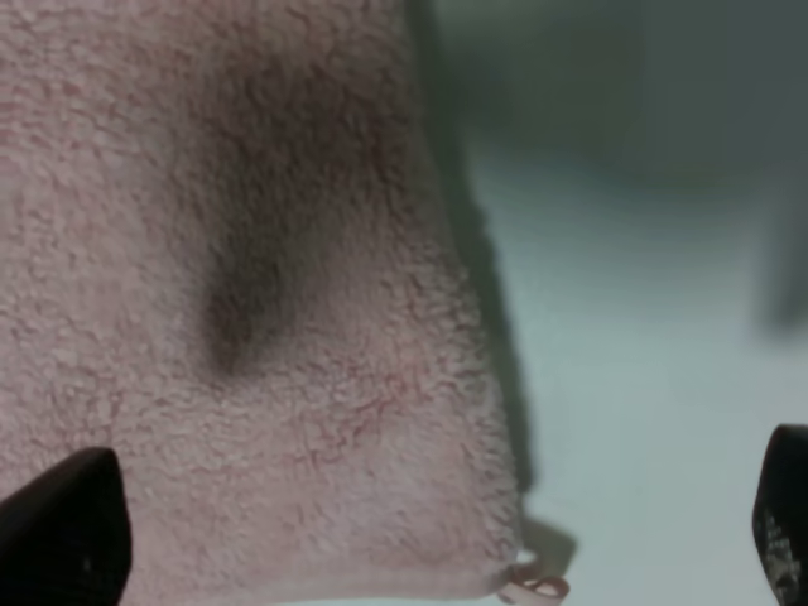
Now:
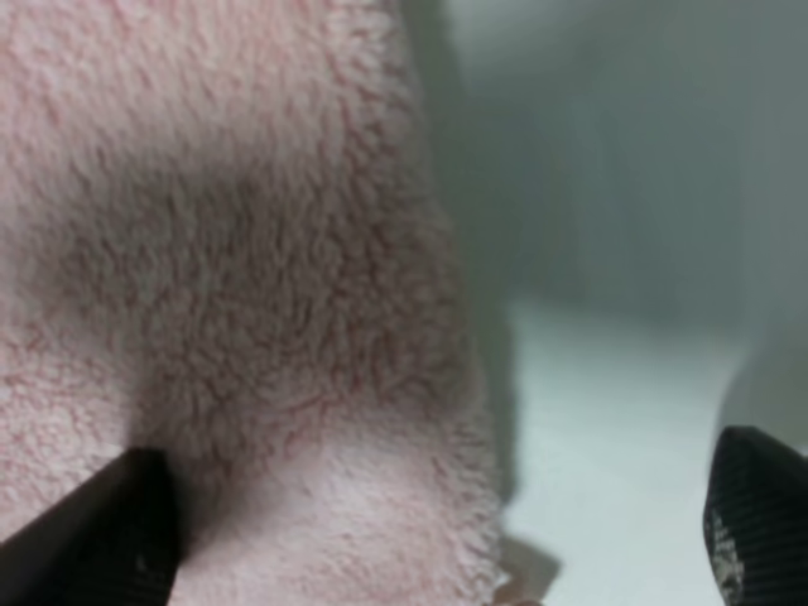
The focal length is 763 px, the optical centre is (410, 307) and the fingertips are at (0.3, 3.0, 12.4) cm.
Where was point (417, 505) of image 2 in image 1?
[452, 483]
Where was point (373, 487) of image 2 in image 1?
[419, 470]
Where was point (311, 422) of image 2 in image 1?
[372, 418]
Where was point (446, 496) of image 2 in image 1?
[473, 474]
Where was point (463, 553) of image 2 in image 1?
[489, 521]
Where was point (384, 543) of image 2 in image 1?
[430, 516]
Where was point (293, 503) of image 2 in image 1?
[361, 484]
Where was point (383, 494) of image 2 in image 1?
[427, 475]
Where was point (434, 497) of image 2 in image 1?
[464, 475]
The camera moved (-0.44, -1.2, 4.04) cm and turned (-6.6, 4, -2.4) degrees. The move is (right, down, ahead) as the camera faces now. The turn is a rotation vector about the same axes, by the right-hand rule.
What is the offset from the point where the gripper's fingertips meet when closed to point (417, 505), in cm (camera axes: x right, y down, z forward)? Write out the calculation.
Same point in image 1: (452, 483)
Lens distortion: small
With the camera's turn undone = (452, 483) rotated by (6.6, -4, 2.4) degrees = (393, 393)
Shift in y = 393 - 505 = -112 px
Pixels from centre = 393 - 307 = 86 px
Depth = (focal length * move down - pixels from centre * move ahead) / shift = (763 * (-1.2) - 86 * 4.04) / (-112) = (-915.6 - 347.44) / (-112) = -1263.04 / (-112) = 11.3 cm
Right of the camera = (x - centre x) * depth / focal length = (417 - 410) * 11.3 / 763 = 0.1 cm
Down from the camera = (y - centre y) * depth / focal length = (505 - 307) * 11.3 / 763 = 2.9 cm
Offset = (right, down, depth) - fingertips = (0.1, 2.9, 11.3) - (0.3, 3.0, 12.4) = (-0.2, -0.1, -1.1) cm
Is that point where the fingertips would close? yes
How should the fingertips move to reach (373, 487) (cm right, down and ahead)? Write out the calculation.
Same point in image 1: (419, 470)
Lens distortion: small
With the camera's turn undone = (419, 470) rotated by (6.6, -4, 2.4) degrees = (361, 379)
Shift in y = 379 - 487 = -108 px
Pixels from centre = 379 - 307 = 72 px
Depth = (focal length * move down - pixels from centre * move ahead) / shift = (763 * (-1.2) - 72 * 4.04) / (-108) = (-915.6 - 290.88) / (-108) = -1206.48 / (-108) = 11.2 cm
Right of the camera = (x - centre x) * depth / focal length = (373 - 410) * 11.2 / 763 = -0.5 cm
Down from the camera = (y - centre y) * depth / focal length = (487 - 307) * 11.2 / 763 = 2.6 cm
Offset = (right, down, depth) - fingertips = (-0.5, 2.6, 11.2) - (0.3, 3.0, 12.4) = (-0.8, -0.4, -1.2) cm
Is that point where the fingertips would close? yes
